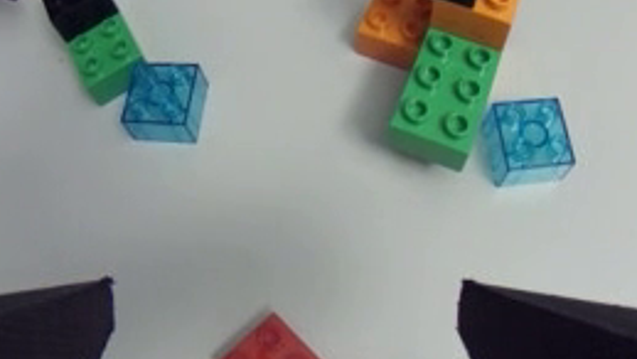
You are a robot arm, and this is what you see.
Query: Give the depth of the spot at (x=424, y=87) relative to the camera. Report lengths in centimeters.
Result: 20.7
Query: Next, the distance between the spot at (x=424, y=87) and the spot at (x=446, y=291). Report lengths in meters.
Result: 0.081
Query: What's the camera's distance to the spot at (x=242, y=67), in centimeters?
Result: 26.1
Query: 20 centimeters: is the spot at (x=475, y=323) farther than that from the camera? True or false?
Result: False.
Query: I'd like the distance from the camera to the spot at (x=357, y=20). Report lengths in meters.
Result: 0.266
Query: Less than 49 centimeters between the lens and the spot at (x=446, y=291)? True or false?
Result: True.
